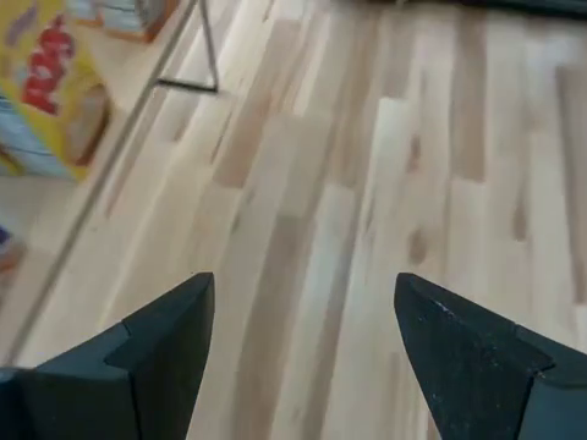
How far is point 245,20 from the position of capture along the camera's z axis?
571 millimetres

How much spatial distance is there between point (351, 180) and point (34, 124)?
32.1cm

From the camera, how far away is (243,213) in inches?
17.07

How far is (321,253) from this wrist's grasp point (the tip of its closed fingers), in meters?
0.308

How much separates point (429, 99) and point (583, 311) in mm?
292

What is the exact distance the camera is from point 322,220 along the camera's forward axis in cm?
43.3

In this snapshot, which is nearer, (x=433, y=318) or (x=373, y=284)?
(x=433, y=318)

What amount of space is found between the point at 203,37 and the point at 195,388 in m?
0.561

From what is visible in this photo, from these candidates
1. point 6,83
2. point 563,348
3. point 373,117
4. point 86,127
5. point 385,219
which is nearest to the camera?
point 563,348

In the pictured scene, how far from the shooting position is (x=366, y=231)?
0.430 m

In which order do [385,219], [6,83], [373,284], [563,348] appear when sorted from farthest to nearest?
[385,219] → [373,284] → [6,83] → [563,348]

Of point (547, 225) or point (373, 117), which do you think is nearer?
point (547, 225)

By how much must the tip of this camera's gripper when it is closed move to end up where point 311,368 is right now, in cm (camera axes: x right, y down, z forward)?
(1.1, 11.7, 25.6)

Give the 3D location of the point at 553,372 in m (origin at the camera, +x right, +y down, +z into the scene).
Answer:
(0.038, 0.022, 0.060)

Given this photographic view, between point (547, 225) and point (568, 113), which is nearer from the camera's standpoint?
point (547, 225)

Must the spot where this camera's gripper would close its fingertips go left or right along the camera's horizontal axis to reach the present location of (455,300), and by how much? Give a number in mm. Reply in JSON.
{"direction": "right", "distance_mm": 31}

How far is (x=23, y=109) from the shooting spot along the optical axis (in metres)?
0.209

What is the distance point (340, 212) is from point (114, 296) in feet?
0.824

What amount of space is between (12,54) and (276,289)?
28.4 cm

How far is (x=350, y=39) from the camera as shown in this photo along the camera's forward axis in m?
0.559

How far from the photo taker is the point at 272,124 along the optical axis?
19.24 inches

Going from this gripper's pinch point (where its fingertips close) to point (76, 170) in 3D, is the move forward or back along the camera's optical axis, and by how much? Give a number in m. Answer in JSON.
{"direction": "forward", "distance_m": 0.156}

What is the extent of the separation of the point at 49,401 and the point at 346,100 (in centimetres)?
50.9

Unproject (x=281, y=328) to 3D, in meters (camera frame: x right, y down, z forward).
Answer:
(-0.012, 0.104, 0.381)

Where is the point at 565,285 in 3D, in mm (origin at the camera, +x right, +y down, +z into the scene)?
(275, 66, 411)

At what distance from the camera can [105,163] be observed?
28.5cm

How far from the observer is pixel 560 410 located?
54 millimetres
